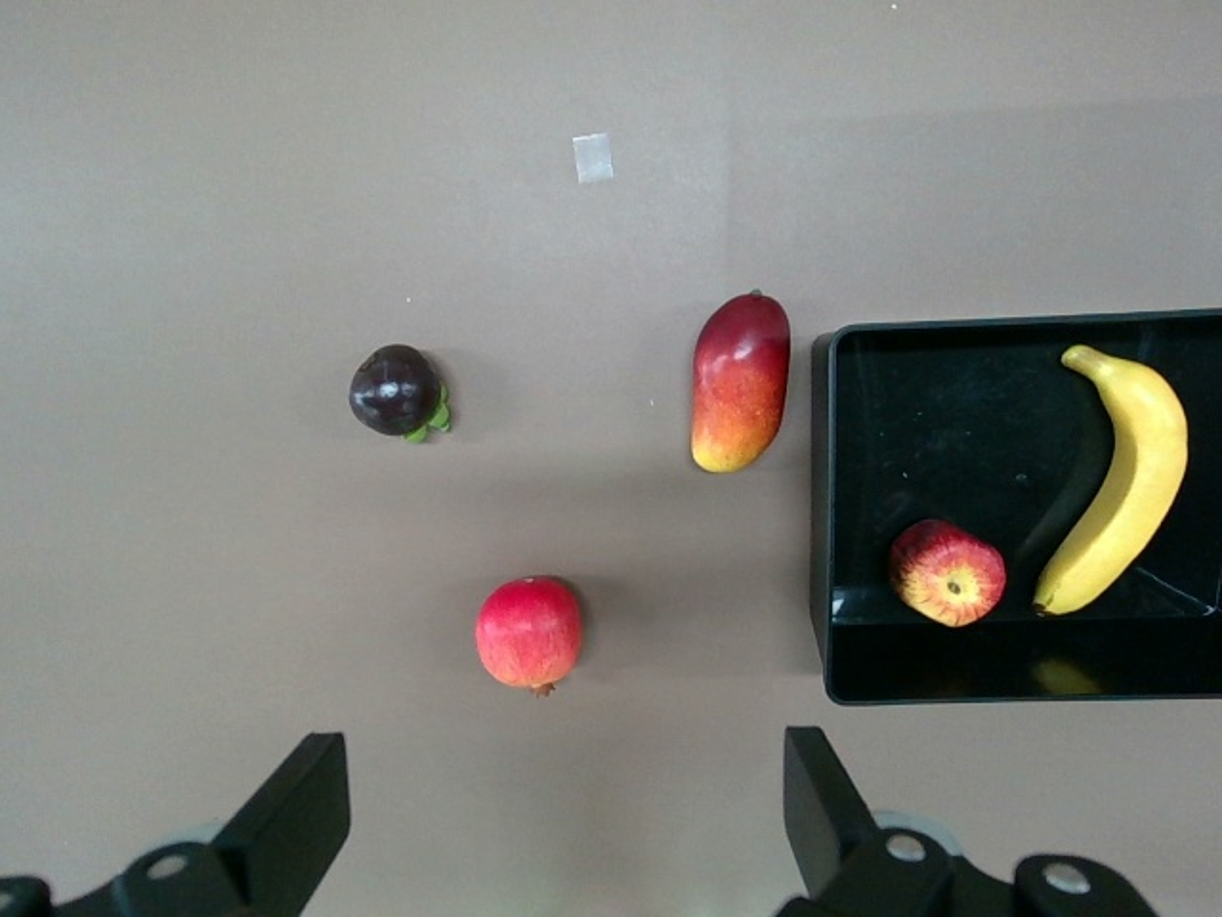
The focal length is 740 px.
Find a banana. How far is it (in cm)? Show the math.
Location: (1135, 497)
Endpoints: (1104, 589), (1129, 361)
Size in pixels = √((1129 − 1104)² + (589 − 361)²) = 229 px
Real size ≈ 15.8 cm
Distance = focal length × real size ÷ size in pixels = 740 × 15.8 ÷ 229 = 51.1 cm
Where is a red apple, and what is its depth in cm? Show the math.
Location: (948, 574)
Endpoints: (924, 614), (965, 532)
Size in pixels = √((965 − 924)² + (614 − 532)²) = 92 px
Real size ≈ 6.2 cm
Distance = focal length × real size ÷ size in pixels = 740 × 6.2 ÷ 92 = 49.9 cm
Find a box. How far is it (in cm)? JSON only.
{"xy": [957, 421], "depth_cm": 52.8}
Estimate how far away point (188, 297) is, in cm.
53.5
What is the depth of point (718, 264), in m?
0.512
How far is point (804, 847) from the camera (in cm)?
13.4
